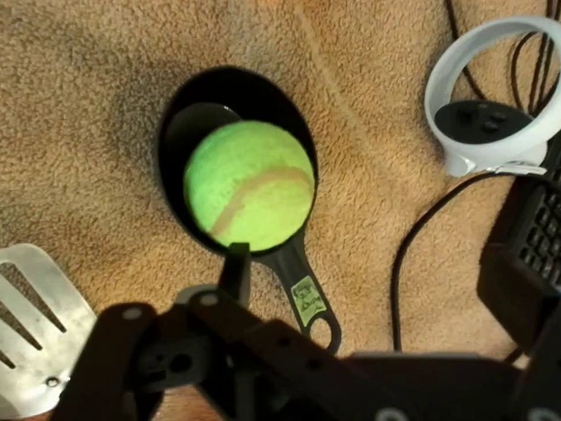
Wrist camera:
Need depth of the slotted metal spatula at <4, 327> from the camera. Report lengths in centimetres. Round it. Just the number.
18

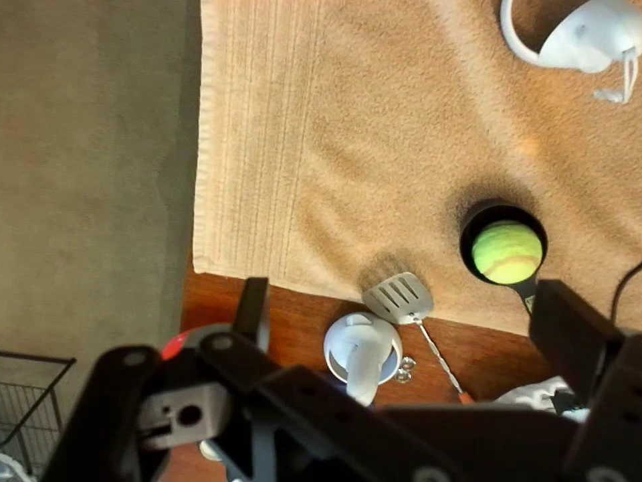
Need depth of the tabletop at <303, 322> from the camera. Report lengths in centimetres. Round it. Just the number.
59

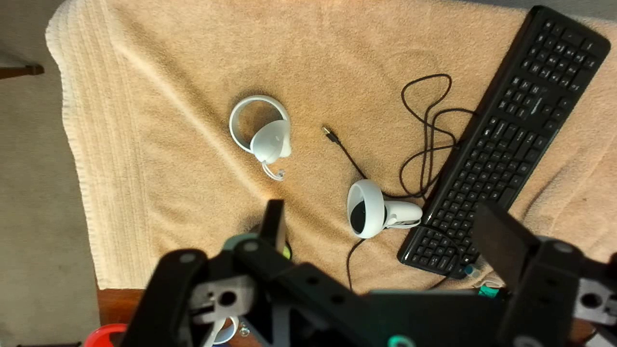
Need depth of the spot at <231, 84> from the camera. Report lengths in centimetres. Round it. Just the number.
54

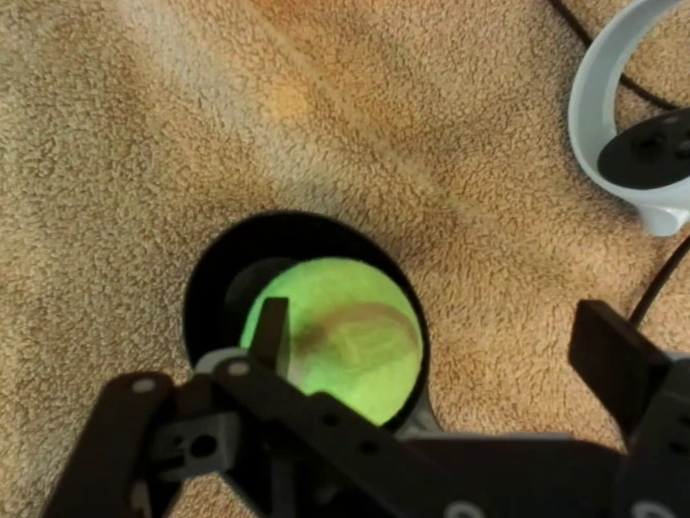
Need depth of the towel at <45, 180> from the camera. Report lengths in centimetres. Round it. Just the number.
21

